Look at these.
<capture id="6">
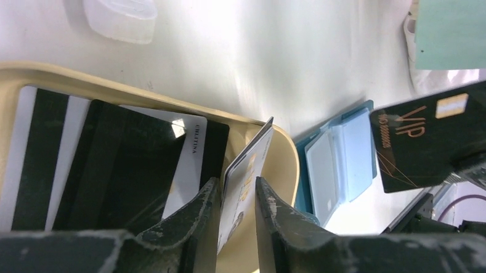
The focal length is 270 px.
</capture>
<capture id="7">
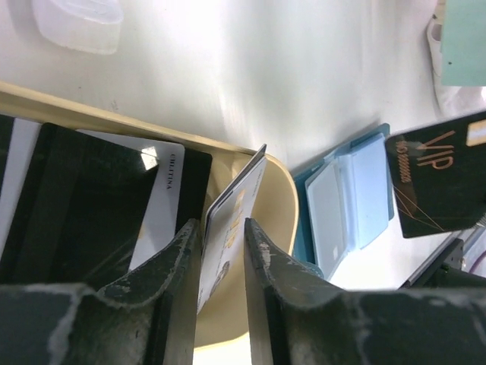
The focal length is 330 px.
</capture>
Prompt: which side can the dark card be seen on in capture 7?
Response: Left.

